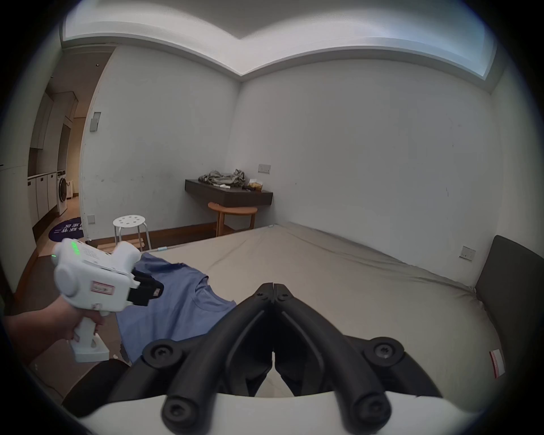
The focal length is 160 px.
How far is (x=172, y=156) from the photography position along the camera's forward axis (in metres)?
1.614

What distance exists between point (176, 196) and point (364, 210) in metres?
2.067

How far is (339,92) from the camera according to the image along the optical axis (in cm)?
114.7

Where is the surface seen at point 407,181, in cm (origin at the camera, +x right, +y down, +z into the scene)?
(104.3, -28.5, 93.8)

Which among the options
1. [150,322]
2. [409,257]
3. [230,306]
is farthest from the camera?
[409,257]

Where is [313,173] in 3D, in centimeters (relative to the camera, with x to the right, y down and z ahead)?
(39.0, -41.6, 143.6)

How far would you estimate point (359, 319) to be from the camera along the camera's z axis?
46.3 cm

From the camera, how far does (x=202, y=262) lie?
683 mm

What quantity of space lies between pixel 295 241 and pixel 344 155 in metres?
0.845

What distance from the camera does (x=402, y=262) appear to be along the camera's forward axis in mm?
979

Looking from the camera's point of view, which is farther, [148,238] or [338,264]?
[148,238]

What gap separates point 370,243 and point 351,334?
96.9 centimetres

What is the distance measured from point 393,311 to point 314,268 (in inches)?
17.90

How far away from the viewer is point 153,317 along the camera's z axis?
32.7 cm

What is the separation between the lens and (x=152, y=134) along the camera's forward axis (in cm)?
132.8

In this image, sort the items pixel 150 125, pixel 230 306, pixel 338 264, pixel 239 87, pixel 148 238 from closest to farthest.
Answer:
pixel 230 306 < pixel 338 264 < pixel 148 238 < pixel 150 125 < pixel 239 87

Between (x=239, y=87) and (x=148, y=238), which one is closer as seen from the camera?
(x=148, y=238)

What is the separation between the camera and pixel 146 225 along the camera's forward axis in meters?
1.084

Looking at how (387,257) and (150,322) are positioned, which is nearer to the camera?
(150,322)

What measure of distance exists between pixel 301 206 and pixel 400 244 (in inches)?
38.28

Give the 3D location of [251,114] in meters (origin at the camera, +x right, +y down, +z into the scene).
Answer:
(-0.260, -1.357, 1.824)

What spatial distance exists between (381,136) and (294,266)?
1.219 meters

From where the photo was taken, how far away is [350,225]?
4.181 ft
